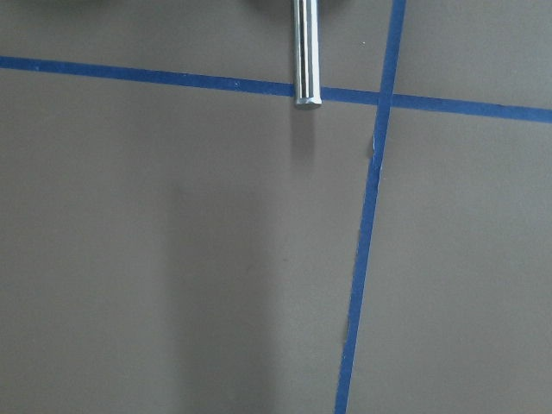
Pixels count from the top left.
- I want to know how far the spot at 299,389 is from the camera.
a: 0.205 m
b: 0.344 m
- b
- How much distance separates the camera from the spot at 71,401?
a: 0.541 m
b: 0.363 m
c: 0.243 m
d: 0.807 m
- b
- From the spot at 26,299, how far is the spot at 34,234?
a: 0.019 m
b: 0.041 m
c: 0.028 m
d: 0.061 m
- d
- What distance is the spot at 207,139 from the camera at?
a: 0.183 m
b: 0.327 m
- b
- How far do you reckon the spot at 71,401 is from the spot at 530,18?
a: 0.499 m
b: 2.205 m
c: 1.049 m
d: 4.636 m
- a
